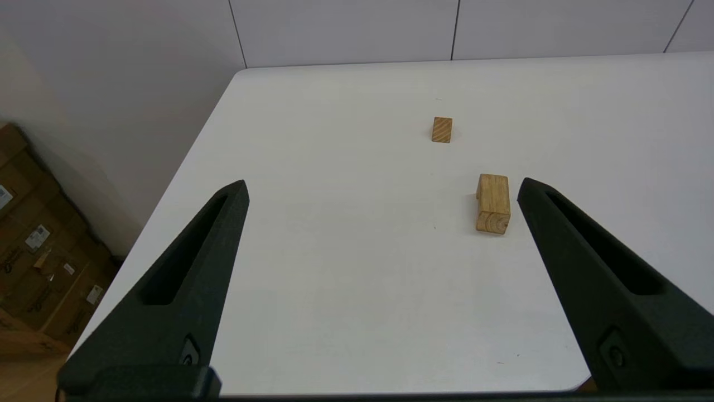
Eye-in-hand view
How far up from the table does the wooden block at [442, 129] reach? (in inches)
Approximately 0.9 inches.

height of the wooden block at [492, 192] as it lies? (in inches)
Approximately 1.2 inches.

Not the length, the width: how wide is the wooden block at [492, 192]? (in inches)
Approximately 1.2 inches.

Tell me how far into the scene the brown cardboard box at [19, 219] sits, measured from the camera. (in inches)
Approximately 34.3 inches.

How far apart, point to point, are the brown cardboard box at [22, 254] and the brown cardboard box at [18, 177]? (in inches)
Approximately 7.5 inches.

